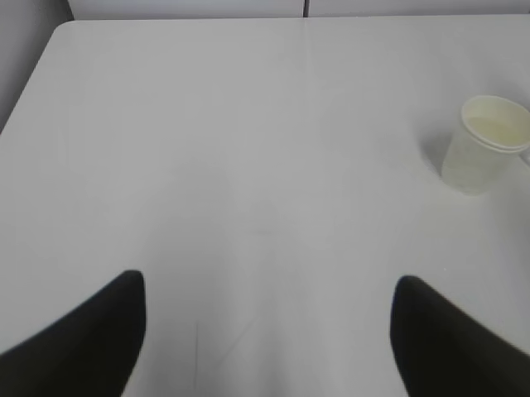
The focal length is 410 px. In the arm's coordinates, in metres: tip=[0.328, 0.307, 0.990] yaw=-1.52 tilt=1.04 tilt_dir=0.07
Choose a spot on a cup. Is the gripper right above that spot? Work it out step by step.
Cup: at (485, 145)
Going straight down, the gripper lands: below the picture
Gap right in the picture ≈ 0.194 m
Gap up in the picture ≈ 0.215 m
Picture right, in the arm's axes = (cos(yaw), sin(yaw)) = (cos(-1.52), sin(-1.52)) = (0.051, -0.999)
Picture up, in the arm's axes = (-sin(yaw), cos(yaw)) = (0.999, 0.051)
Move = gap right × picture right + gap up × picture up = 0.194 × (0.051, -0.999) + 0.215 × (0.999, 0.051) = (0.225, -0.183) m
New position = tip + move = (0.328, 0.307) + (0.225, -0.183) = (0.553, 0.124) m
Length of the move = √(0.225² + (-0.183)²) = 0.290 m
Lined up (within 0.02 m)? 0.290 ≥ 0.02, so no
